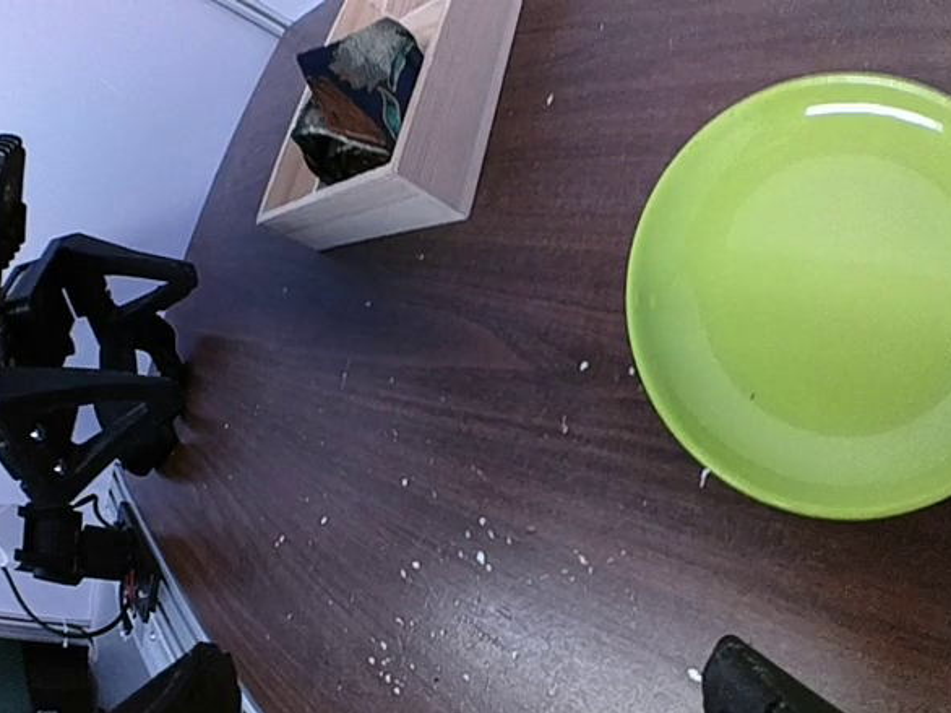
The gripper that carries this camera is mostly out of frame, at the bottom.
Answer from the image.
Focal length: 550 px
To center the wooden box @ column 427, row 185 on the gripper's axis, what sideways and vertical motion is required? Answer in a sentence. It's 1.8 cm left and 7.3 cm up in the gripper's frame.
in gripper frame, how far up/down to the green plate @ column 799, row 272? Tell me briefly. Go 5.9 cm up.
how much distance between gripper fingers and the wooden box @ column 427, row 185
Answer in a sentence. The wooden box @ column 427, row 185 lies roughly 23.0 cm from the fingertips.
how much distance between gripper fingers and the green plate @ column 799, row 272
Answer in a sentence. The green plate @ column 799, row 272 lies roughly 16.0 cm from the fingertips.
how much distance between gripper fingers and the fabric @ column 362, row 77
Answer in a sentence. The fabric @ column 362, row 77 lies roughly 27.5 cm from the fingertips.
